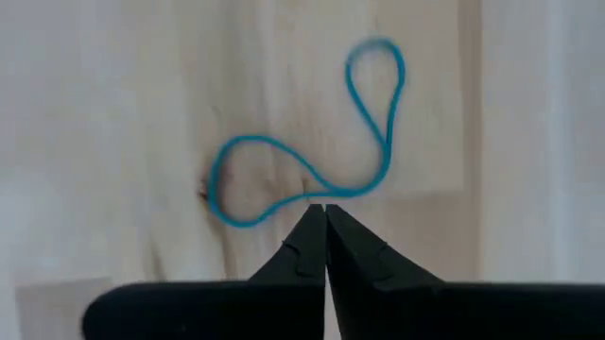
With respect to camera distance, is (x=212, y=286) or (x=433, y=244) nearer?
(x=212, y=286)

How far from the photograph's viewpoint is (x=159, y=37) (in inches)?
5.58

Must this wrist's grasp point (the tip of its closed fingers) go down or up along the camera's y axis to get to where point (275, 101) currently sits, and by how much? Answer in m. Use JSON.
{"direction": "up", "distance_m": 0.051}

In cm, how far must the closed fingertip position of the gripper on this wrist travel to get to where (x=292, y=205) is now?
4.5

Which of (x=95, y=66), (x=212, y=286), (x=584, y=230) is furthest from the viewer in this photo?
(x=584, y=230)

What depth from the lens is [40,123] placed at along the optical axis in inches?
5.55

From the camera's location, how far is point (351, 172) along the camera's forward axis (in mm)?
152

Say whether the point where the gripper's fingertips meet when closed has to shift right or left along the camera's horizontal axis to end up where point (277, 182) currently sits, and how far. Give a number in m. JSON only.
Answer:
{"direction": "left", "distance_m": 0.022}

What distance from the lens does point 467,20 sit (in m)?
0.15

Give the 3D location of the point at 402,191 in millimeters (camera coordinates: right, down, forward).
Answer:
(50, 11, 154)

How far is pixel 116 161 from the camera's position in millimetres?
144

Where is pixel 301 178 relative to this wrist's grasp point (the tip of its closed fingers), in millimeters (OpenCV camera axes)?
(-11, -14, 42)

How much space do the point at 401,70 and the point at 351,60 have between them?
0.082ft

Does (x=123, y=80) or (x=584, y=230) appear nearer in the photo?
(x=123, y=80)

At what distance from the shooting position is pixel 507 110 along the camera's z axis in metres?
0.15

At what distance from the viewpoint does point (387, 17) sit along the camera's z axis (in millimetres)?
148

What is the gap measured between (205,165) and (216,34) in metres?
0.06

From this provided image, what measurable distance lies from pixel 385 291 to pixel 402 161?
0.11m

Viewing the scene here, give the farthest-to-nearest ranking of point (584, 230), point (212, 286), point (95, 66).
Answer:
point (584, 230)
point (95, 66)
point (212, 286)

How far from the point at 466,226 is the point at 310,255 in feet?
0.40

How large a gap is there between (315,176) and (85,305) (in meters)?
0.13

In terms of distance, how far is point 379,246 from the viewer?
74 millimetres

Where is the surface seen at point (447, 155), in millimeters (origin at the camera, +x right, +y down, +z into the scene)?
(74, -7, 155)

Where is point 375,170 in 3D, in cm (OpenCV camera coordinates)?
(3.7, 0.1, 15.3)

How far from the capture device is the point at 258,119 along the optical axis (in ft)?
0.48

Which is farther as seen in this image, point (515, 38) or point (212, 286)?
point (515, 38)
